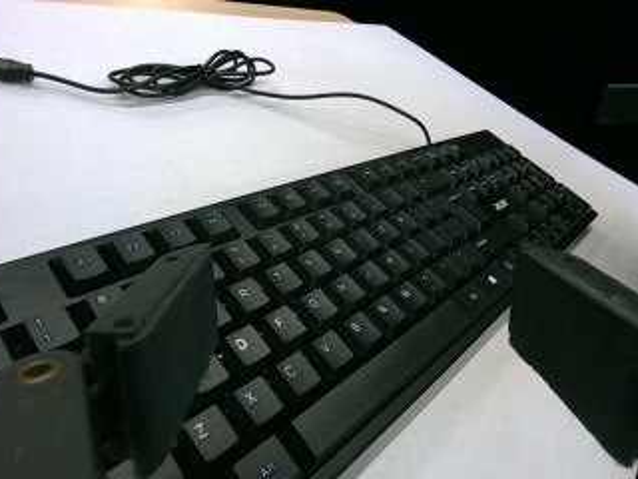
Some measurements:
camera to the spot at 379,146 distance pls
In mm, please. Measured from the camera, the spot at 379,146 is 359 mm away.
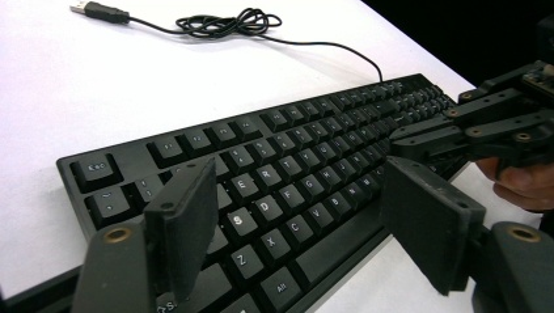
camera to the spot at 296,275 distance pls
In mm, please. Measured from the camera, the spot at 296,275 is 151 mm away.
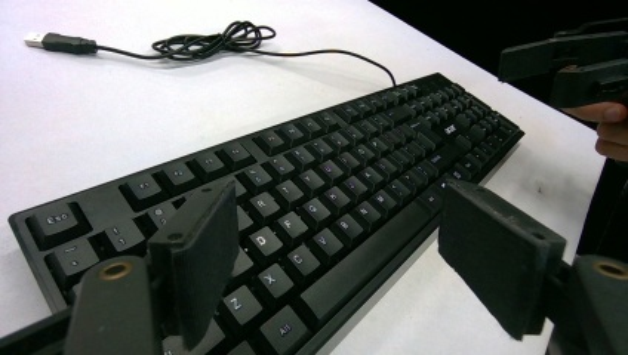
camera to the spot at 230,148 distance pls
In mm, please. Measured from the camera, the spot at 230,148 is 199 mm away.
